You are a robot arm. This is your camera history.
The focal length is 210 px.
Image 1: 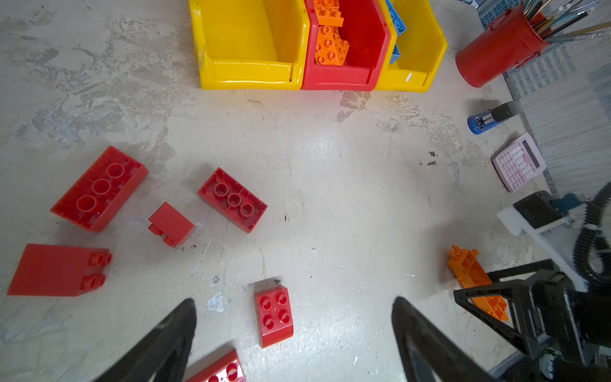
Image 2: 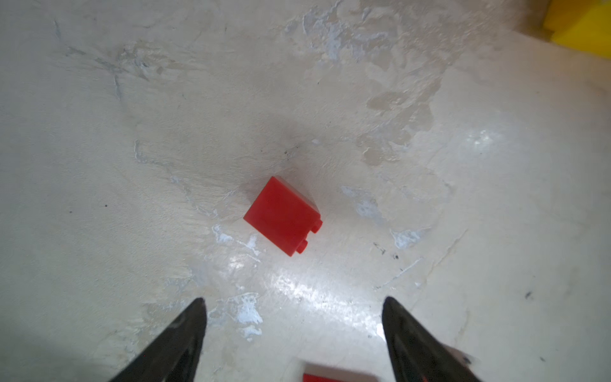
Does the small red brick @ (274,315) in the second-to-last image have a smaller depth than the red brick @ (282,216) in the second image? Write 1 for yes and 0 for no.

0

